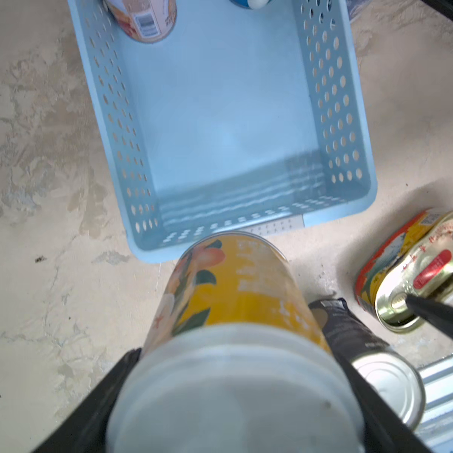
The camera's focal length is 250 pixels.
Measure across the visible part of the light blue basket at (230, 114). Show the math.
True size ~ 21.1 cm
Edges: (101, 134), (357, 73)
Size in pixels = sqrt((357 - 101)**2 + (134 - 73)**2) = 263 px
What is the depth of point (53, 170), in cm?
27.9
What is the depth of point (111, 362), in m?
0.296
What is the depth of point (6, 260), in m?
0.284
